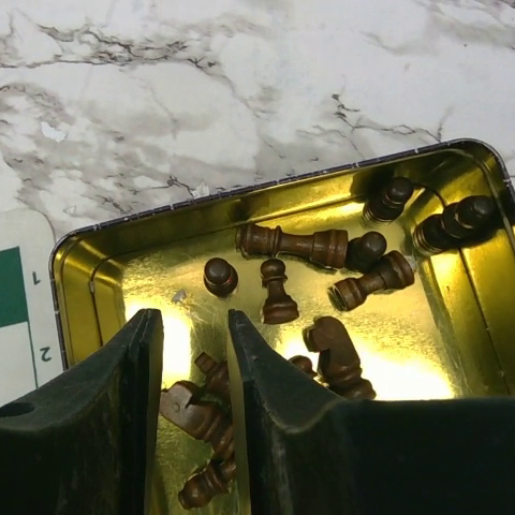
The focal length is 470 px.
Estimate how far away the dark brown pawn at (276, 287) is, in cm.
21.0
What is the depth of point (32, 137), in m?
0.242
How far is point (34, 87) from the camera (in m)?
0.247
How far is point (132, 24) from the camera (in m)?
0.250
